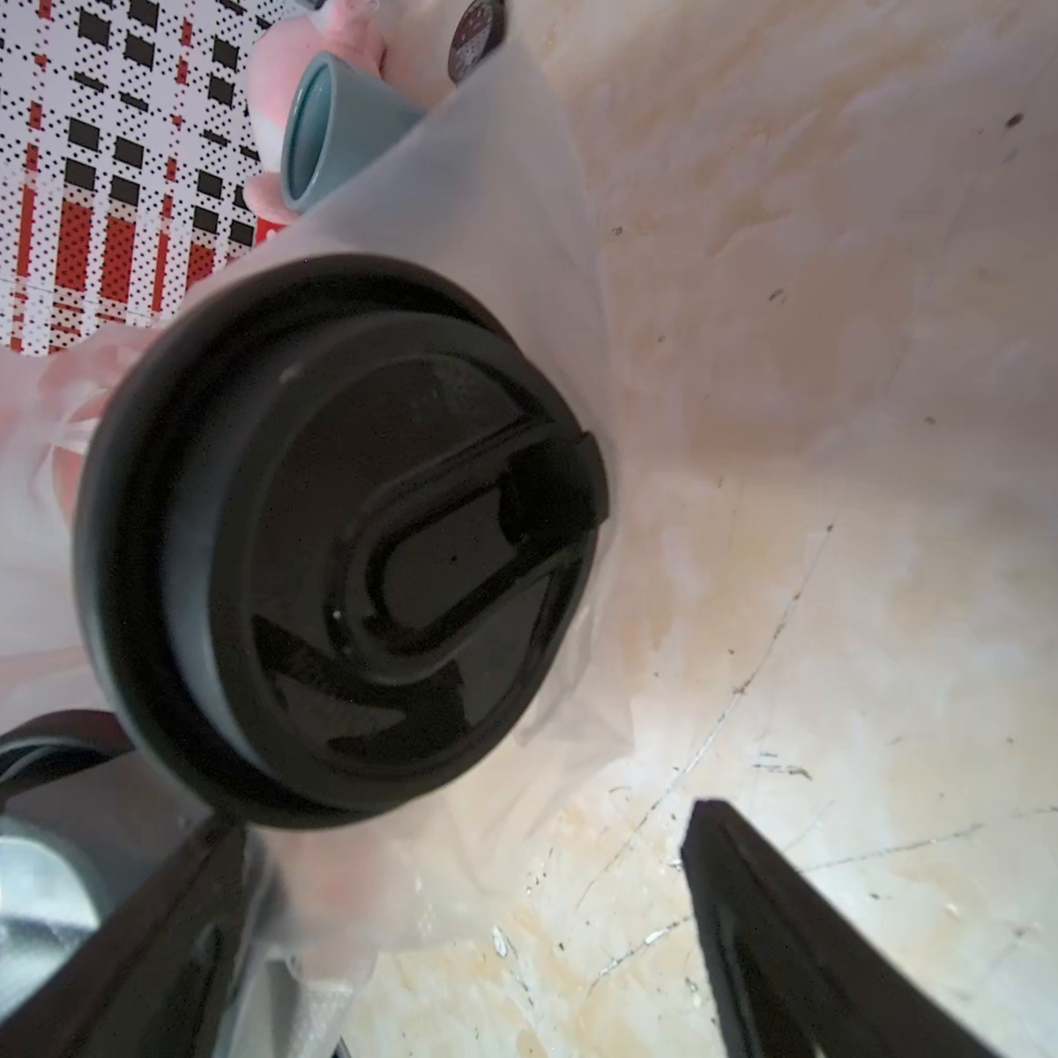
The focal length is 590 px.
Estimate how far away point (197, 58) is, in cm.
54.3
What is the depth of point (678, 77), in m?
0.225
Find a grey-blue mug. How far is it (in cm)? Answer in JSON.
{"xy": [333, 138], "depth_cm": 30.4}
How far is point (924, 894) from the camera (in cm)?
14.9
